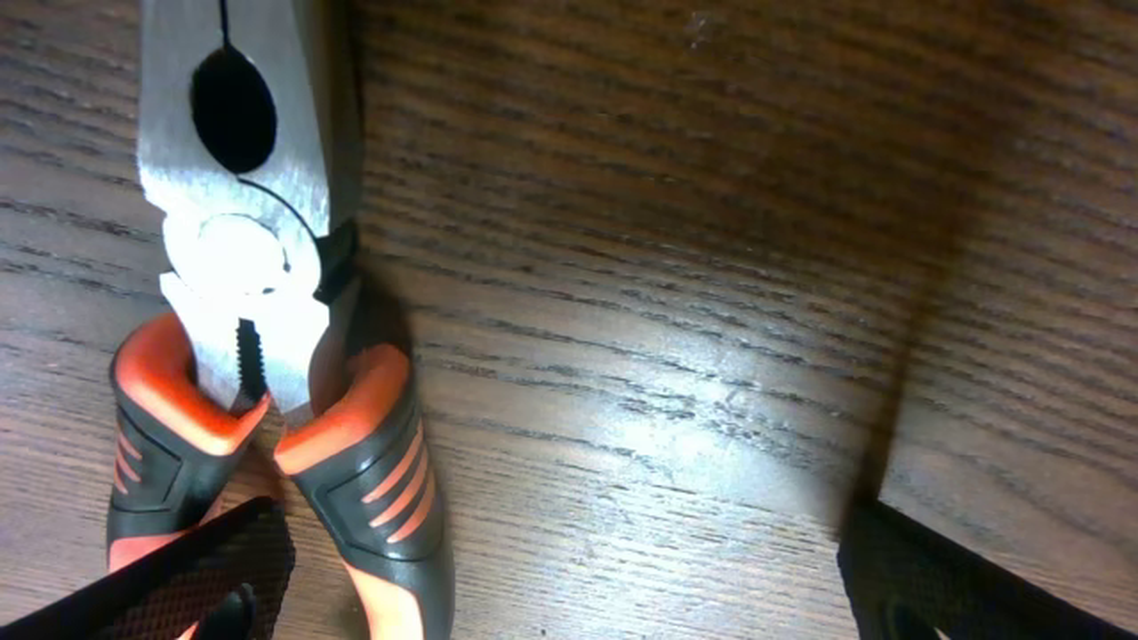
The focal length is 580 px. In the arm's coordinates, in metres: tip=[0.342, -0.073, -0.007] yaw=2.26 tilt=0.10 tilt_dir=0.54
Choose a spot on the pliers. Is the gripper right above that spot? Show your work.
Pliers: at (251, 157)
Spot straight below the gripper: (563, 509)
Gap right in the picture ≈ -0.030 m
Gap up in the picture ≈ 0.062 m
Picture right, in the arm's axes = (cos(yaw), sin(yaw)) = (cos(2.26), sin(2.26)) = (-0.636, 0.772)
Picture up, in the arm's axes = (-sin(yaw), cos(yaw)) = (-0.772, -0.636)
Move = gap right × picture right + gap up × picture up = -0.030 × (-0.636, 0.772) + 0.062 × (-0.772, -0.636) = (-0.029, -0.063) m
New position = tip + move = (0.342, -0.073) + (-0.029, -0.063) = (0.313, -0.136) m
Distance to move = √((-0.029)² + (-0.063)²) = 0.069 m
Lined up (within 0.02 m)? 0.069 ≥ 0.02, so no
